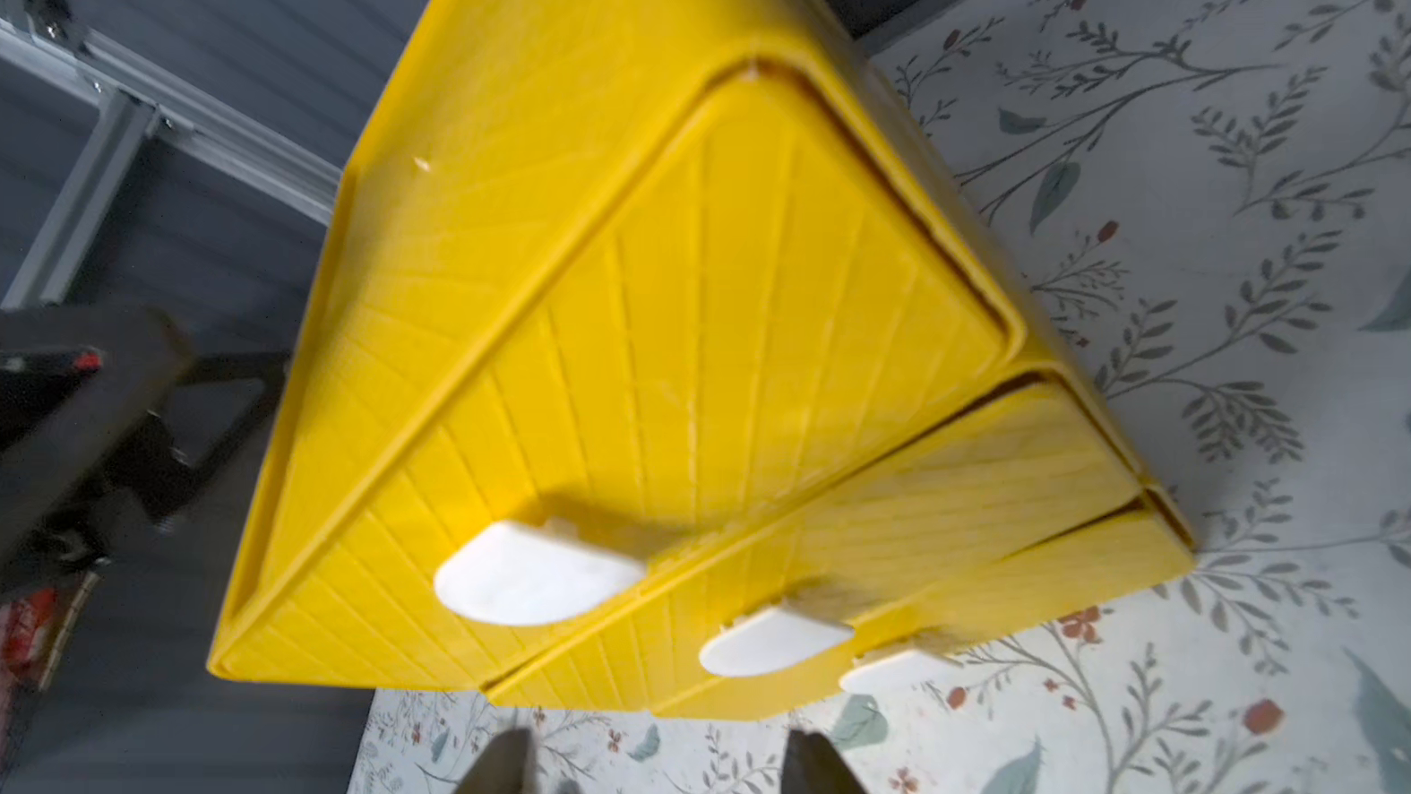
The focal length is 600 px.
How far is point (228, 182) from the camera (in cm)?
63.3
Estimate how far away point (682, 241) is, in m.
0.07
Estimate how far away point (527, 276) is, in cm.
7.7
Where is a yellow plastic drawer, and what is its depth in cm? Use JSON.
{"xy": [1016, 472], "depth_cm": 12.7}
